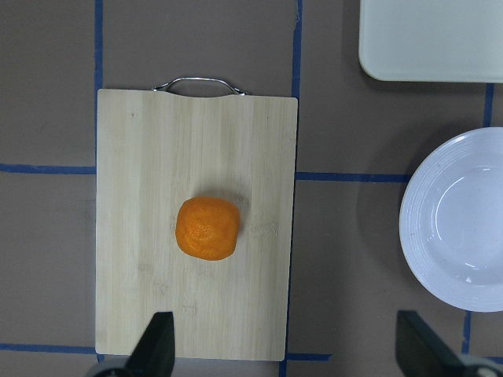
Going 4in along the direction the fingers point: short of the orange at column 207, row 229 still? (yes/no)
yes
What side-to-side motion aligns the claw with the plate at column 451, row 211? Answer in a sentence.
Laterally, the plate at column 451, row 211 lies away from the gripper tips by 9.2in right.
What depth does the camera see the plate at column 451, row 211 at? Answer in a sentence.
In camera coordinates, the plate at column 451, row 211 has a depth of 18.0in.
Which way should the end effector shift to line up with the orange at column 207, row 229, left or right? Answer in a sentence.
Measured against the claw, the orange at column 207, row 229 lies left.
